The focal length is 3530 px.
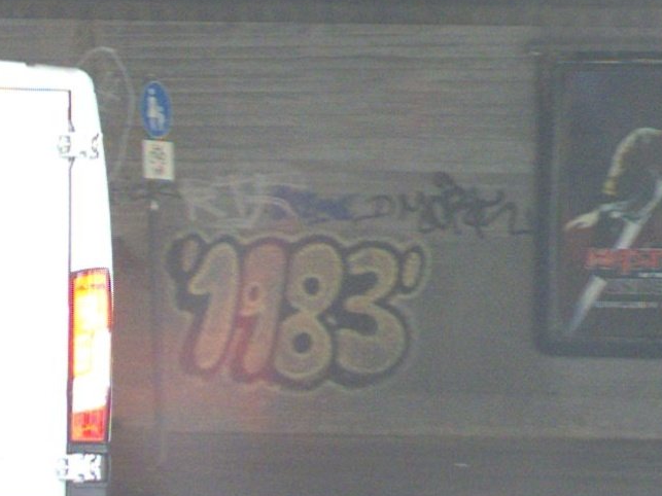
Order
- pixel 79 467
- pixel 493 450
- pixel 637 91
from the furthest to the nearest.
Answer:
1. pixel 637 91
2. pixel 493 450
3. pixel 79 467

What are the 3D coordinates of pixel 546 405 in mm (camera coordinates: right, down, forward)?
(1979, 1443, 32456)

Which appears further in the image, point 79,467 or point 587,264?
point 587,264

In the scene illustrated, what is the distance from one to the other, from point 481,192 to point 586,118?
48.7 inches

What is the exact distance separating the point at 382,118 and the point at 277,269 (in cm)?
172

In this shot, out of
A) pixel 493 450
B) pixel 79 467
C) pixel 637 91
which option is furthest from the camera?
pixel 637 91

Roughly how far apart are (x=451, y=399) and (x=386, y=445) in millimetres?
3079

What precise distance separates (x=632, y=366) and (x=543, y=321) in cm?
94

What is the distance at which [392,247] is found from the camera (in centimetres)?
3290

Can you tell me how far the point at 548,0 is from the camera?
1282 inches

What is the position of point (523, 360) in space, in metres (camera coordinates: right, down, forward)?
(1.78, 1.03, 32.51)

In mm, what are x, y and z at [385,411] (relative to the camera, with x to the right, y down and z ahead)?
(506, 1513, 32886)

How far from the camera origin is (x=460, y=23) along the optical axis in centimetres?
3277

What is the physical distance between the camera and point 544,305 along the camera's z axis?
32.5 meters

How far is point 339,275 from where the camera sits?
33004mm

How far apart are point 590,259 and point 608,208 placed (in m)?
0.50

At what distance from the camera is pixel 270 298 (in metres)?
33.2

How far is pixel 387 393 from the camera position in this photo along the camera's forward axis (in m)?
32.9

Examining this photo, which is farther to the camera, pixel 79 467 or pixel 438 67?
pixel 438 67

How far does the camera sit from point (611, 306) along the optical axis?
3228 cm

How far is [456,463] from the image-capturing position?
2631 centimetres

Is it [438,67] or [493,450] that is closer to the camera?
[493,450]

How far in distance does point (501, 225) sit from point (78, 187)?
20.9 meters
